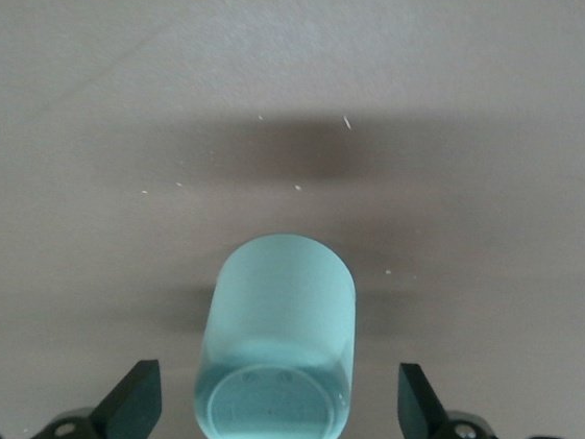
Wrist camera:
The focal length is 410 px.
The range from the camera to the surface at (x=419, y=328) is 22.0 cm.
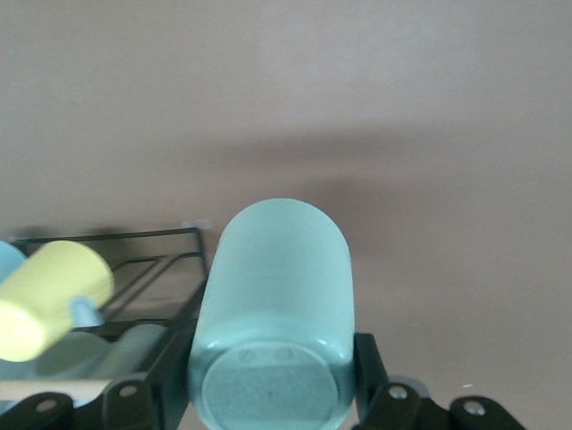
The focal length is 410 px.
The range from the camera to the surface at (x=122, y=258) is 46.6 cm.
